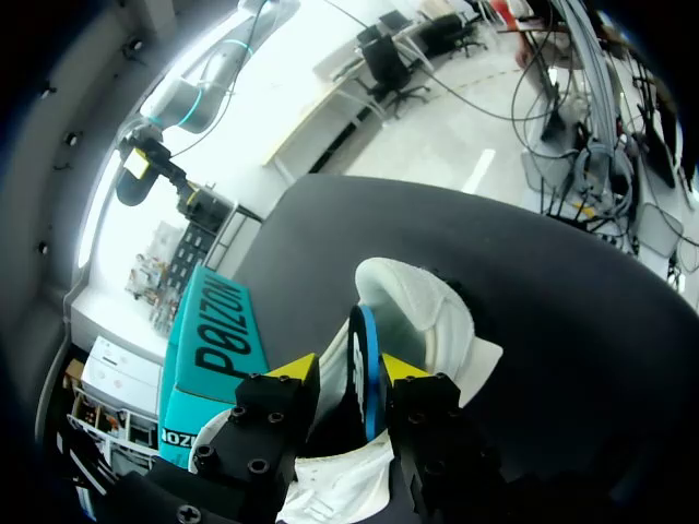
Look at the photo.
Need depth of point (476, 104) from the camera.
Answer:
Around 55.8 inches
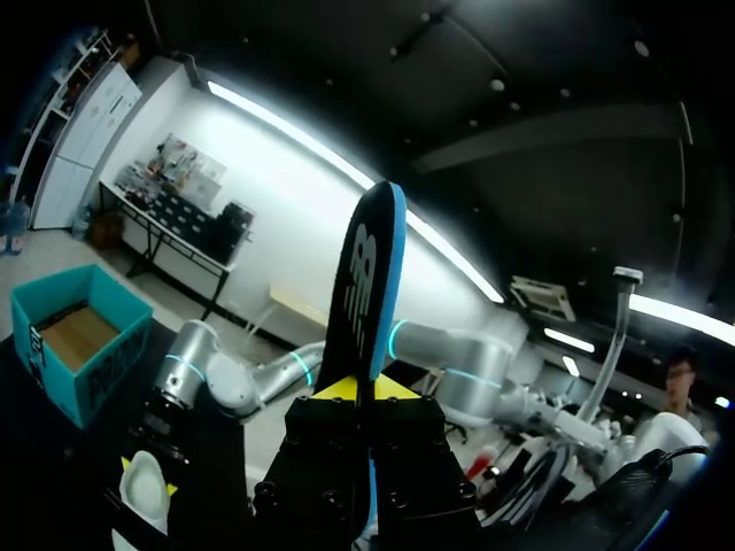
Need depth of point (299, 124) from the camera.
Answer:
Around 91.7 inches
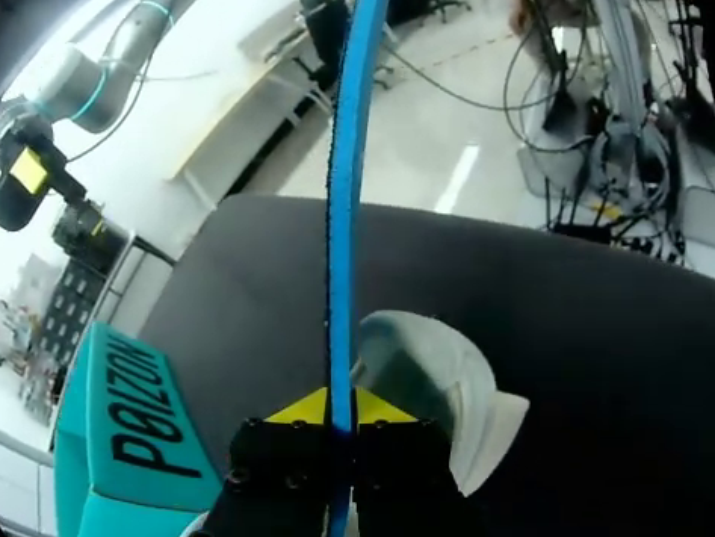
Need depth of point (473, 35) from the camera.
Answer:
Around 84.7 inches
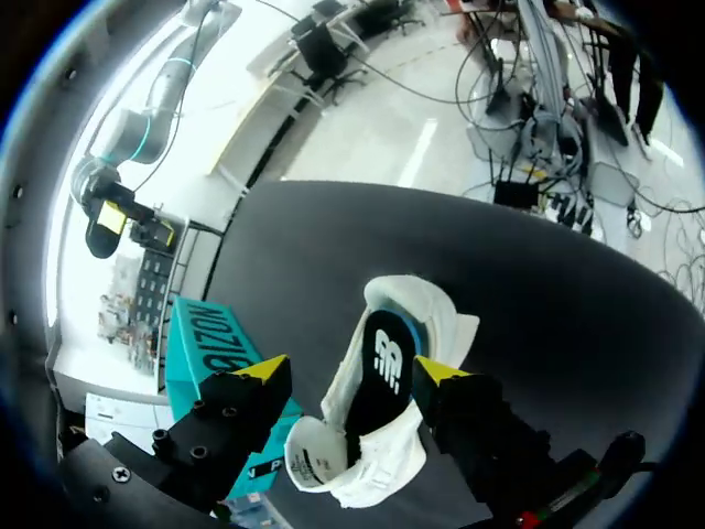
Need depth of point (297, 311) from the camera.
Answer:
Around 14.9 inches
